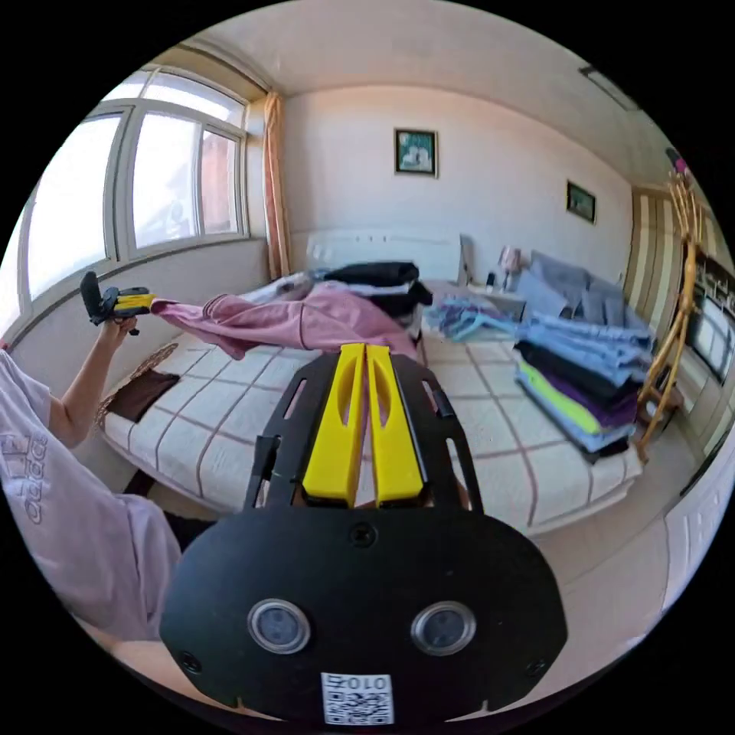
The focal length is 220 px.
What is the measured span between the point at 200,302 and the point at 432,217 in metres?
2.265

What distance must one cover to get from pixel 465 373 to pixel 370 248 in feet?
6.447

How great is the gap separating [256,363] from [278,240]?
1763 mm

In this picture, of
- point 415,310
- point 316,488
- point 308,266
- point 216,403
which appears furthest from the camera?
point 308,266

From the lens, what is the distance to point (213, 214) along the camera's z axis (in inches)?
53.58

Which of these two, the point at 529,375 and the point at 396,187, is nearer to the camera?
the point at 529,375

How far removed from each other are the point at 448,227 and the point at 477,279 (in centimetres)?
66.5

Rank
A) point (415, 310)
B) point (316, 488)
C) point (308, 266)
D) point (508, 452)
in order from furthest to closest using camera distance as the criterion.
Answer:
point (308, 266)
point (415, 310)
point (508, 452)
point (316, 488)

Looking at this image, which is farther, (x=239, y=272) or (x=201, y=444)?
(x=239, y=272)

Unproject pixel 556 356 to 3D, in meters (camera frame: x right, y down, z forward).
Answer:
(0.517, -0.051, 0.444)

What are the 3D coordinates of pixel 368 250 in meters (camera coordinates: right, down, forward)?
(0.036, -1.330, 2.090)

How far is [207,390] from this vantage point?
60.4 centimetres

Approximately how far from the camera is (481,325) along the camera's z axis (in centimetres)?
99.9

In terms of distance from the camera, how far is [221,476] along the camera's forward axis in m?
0.383

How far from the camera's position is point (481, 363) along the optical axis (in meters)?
0.720

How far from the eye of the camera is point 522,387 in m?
0.600

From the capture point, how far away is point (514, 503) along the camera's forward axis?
1.081ft

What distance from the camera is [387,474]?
2.52 inches

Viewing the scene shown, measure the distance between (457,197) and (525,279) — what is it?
1107mm

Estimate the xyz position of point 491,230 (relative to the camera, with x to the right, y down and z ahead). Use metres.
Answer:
(1.358, -1.565, 1.783)

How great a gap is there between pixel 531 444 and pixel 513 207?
260.9 centimetres

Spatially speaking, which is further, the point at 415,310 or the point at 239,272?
the point at 239,272

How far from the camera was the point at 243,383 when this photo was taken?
0.628 m
